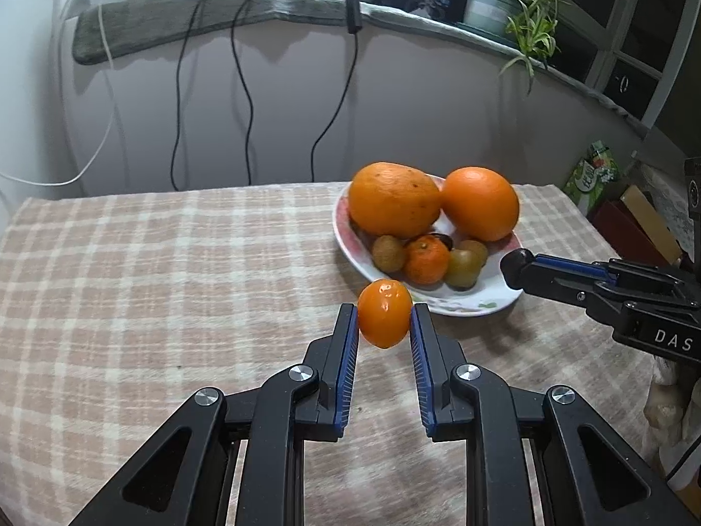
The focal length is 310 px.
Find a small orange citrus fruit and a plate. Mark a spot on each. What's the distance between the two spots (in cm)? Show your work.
Small orange citrus fruit: at (428, 256), depth: about 23.1 cm
Plate: at (490, 295), depth: about 23.4 cm
Difference in the image plane: about 6.0 cm
Depth difference = 23.4 - 23.1 = 0.3 cm
Straight-line distance = sqrt(difference in the image plane^2 + depth difference^2) = sqrt(6.0^2 + 0.3^2) = 6.0 cm
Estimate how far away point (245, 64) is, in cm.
35.4
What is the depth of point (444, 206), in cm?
27.4
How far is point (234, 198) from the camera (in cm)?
27.7
